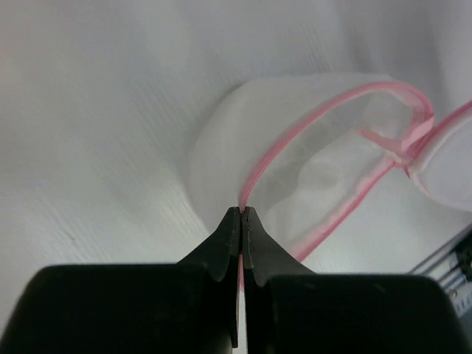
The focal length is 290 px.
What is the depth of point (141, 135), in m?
0.25
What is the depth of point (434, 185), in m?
0.22
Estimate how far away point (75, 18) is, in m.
0.22
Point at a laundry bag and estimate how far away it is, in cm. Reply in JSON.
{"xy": [297, 149], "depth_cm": 29.1}
